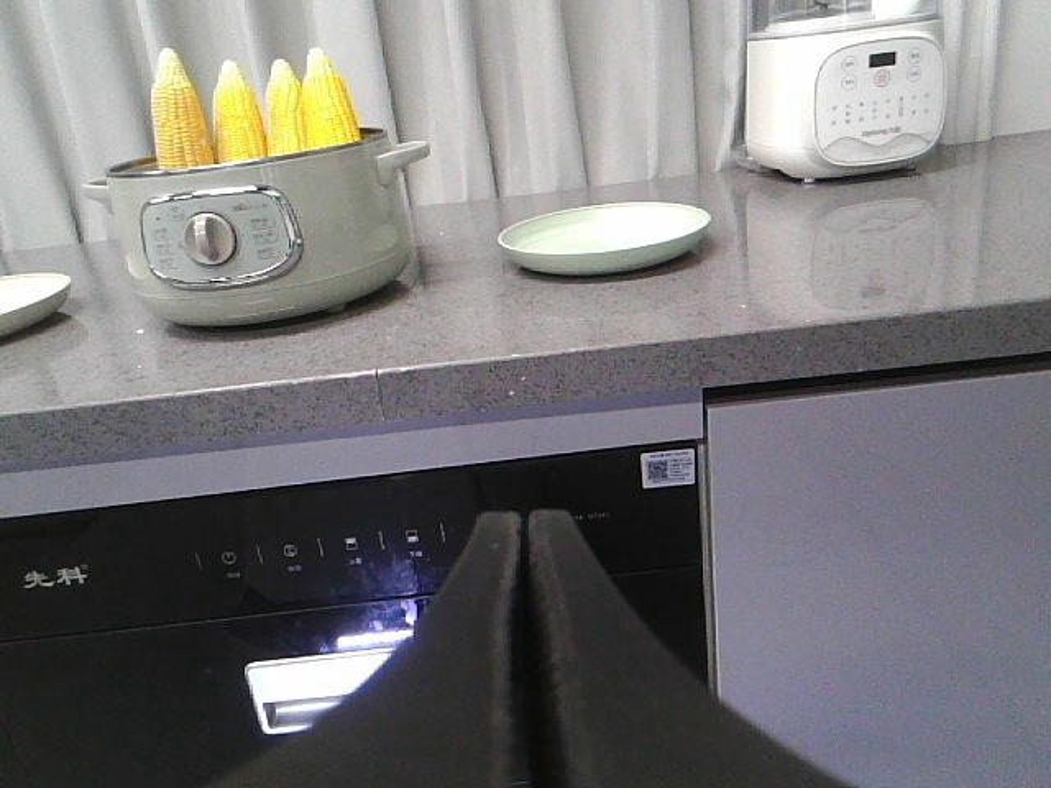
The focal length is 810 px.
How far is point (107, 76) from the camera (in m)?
1.106
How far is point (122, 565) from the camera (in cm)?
63.5
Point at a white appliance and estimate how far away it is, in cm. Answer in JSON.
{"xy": [844, 89], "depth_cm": 90.5}
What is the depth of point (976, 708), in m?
0.694
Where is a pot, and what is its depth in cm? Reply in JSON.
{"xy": [298, 233], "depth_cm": 63.8}
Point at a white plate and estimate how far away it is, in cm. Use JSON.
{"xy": [38, 304], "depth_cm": 75.4}
